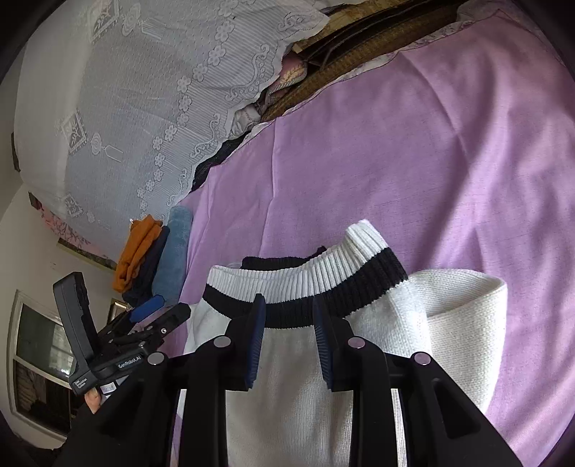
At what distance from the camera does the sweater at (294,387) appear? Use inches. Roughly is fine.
I'd estimate 6 inches.
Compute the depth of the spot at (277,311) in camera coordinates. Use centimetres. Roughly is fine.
About 21 centimetres.
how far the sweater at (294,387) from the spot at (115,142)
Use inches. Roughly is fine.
It's about 32 inches.
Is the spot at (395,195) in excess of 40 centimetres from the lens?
no
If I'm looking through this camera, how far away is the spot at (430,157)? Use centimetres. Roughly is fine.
About 16 centimetres.
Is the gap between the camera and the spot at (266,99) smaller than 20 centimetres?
no
